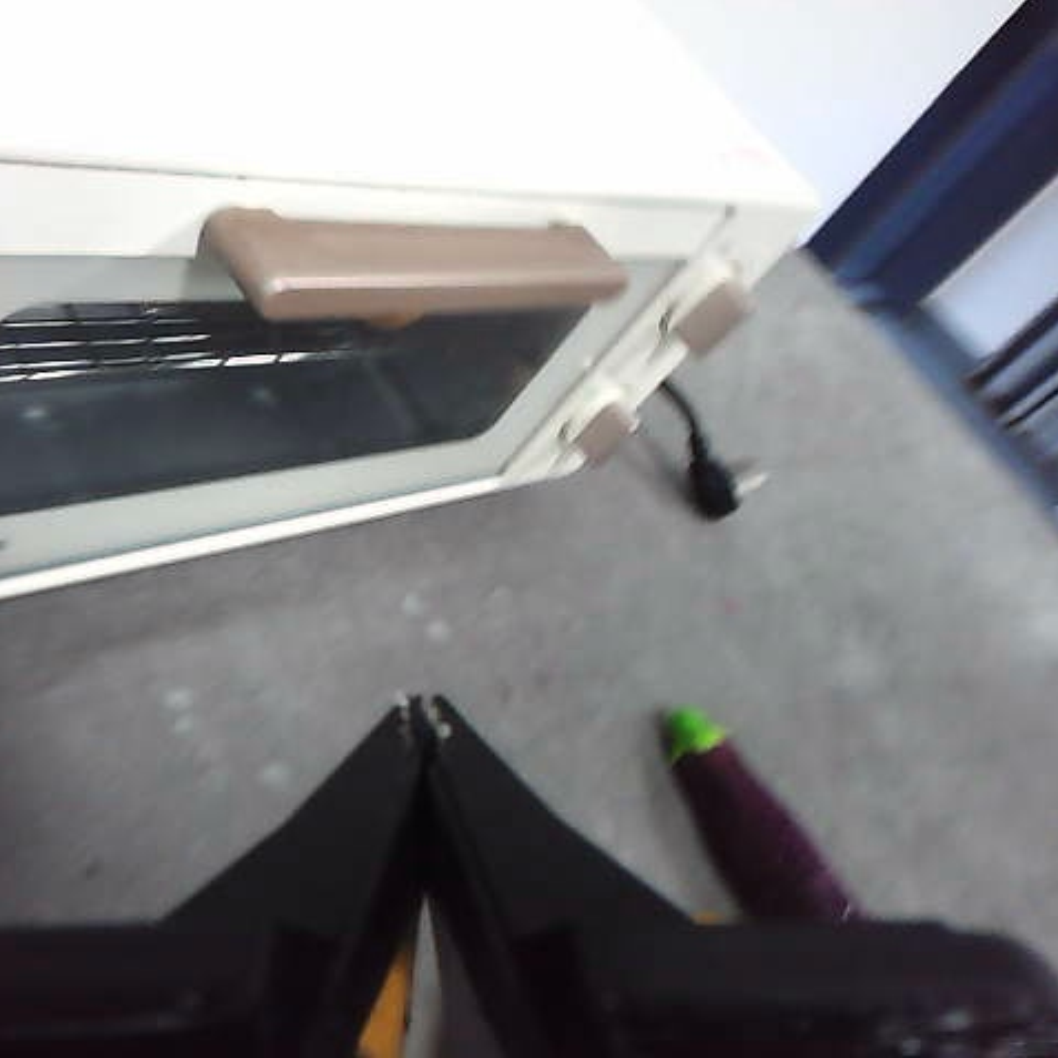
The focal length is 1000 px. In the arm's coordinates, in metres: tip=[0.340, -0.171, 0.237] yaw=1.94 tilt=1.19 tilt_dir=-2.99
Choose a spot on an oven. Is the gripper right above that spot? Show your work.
Oven: pixel (143, 85)
Spot straight below the gripper: below the image
Gap right in the image ~ -0.063 m
Gap up in the image ~ 0.164 m
Image right, in the arm's axes = (cos(yaw), sin(yaw)) = (cos(1.94), sin(1.94)) = (-0.361, 0.933)
Image up, in the arm's axes = (-sin(yaw), cos(yaw)) = (-0.933, -0.361)
Move = gap right * image right + gap up * image up = -0.063 * (-0.361, 0.933) + 0.164 * (-0.933, -0.361) = (-0.130, -0.118) m
Target = tip + move = (0.340, -0.171) + (-0.130, -0.118) = (0.210, -0.289) m
Length of the move = sqrt((-0.130)**2 + (-0.118)**2) = 0.176 m
Lined up (within 0.02 m)? 0.176 >= 0.02, so no
